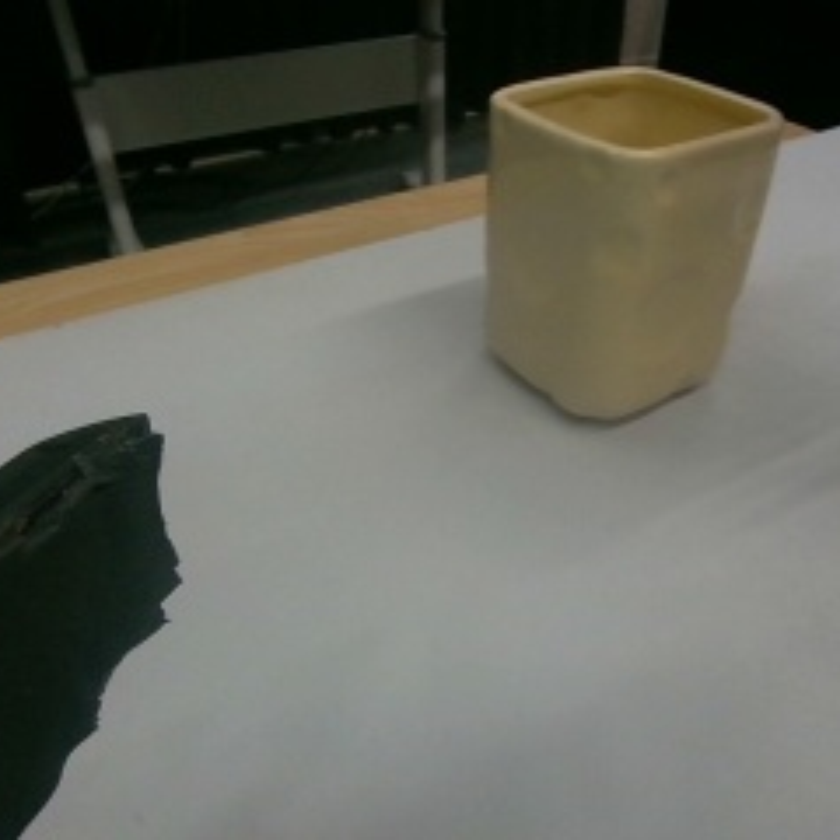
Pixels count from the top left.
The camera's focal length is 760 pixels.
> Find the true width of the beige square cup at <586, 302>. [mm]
To fit around the beige square cup at <586, 302>, the fingers should spread 98 millimeters.
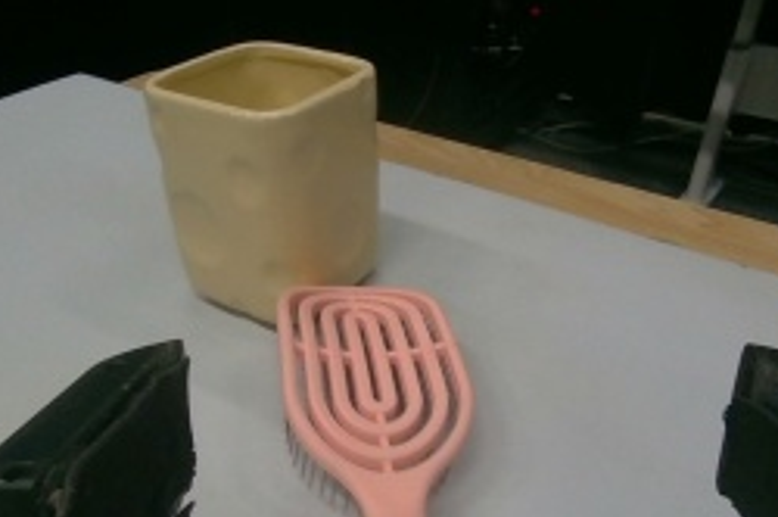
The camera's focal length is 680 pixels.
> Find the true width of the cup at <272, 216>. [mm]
To fit around the cup at <272, 216>, the fingers should spread 96 millimeters.
